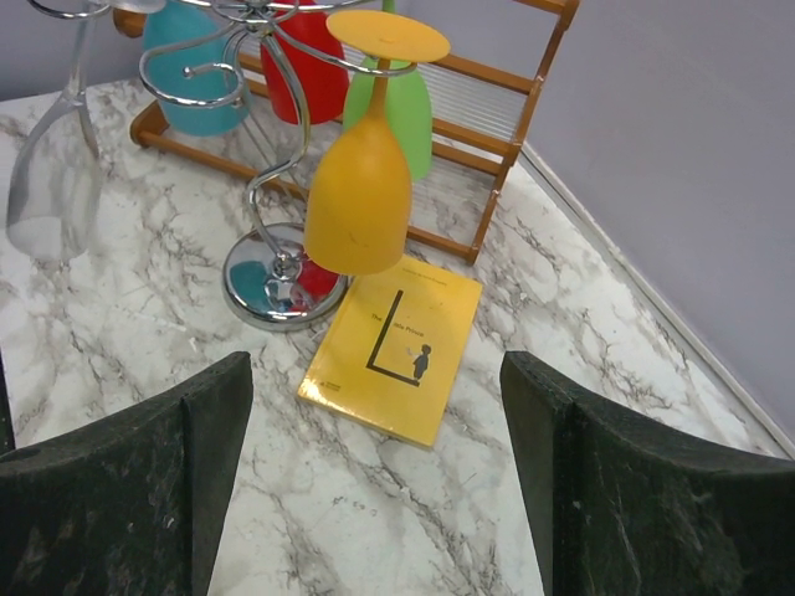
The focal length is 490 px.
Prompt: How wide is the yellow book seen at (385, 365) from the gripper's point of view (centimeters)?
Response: Something like 14.7 cm.

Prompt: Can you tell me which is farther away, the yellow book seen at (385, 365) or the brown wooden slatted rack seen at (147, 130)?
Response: That's the brown wooden slatted rack.

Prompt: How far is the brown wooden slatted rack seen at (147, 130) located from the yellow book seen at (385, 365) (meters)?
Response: They're about 0.465 m apart.

